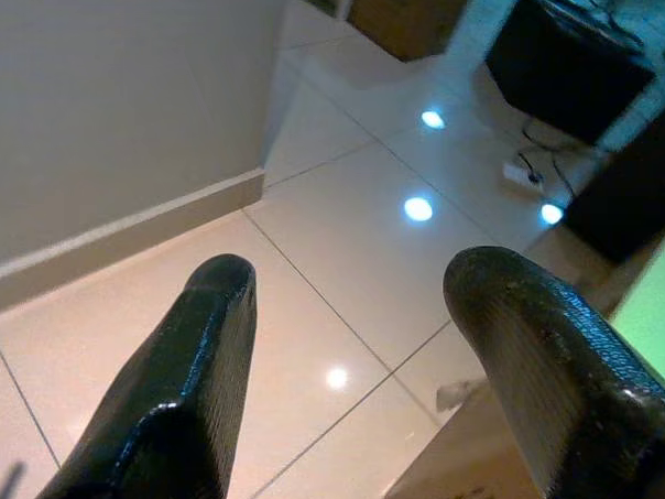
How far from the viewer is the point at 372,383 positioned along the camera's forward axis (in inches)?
33.91

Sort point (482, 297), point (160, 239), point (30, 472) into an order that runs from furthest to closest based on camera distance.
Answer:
point (160, 239) > point (30, 472) > point (482, 297)

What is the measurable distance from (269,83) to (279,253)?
0.358 meters

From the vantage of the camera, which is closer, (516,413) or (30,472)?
(516,413)

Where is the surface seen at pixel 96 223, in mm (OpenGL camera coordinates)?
(-441, 49, -815)

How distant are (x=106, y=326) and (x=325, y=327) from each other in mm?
412

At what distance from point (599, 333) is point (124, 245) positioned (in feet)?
3.052

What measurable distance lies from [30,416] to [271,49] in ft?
2.414

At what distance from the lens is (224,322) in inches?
2.84

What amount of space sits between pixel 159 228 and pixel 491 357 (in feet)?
2.995

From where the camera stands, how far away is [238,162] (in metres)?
0.953

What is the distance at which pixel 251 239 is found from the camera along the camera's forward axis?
0.992 meters

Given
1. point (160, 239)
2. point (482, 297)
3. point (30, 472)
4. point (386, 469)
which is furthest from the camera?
point (160, 239)

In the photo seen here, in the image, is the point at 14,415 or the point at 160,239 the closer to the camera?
the point at 14,415

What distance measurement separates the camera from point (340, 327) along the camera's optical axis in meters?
0.914

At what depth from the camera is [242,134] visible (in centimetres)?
90.2

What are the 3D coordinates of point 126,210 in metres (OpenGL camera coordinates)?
(-0.398, 0.073, -0.843)

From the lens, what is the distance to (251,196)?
104.4 cm

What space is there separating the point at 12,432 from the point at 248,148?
0.644 meters

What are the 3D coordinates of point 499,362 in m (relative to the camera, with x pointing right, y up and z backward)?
(0.031, -0.021, -0.082)

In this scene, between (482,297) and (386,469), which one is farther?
(386,469)

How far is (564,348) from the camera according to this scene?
0.216ft

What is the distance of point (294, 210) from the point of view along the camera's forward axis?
1.078 meters
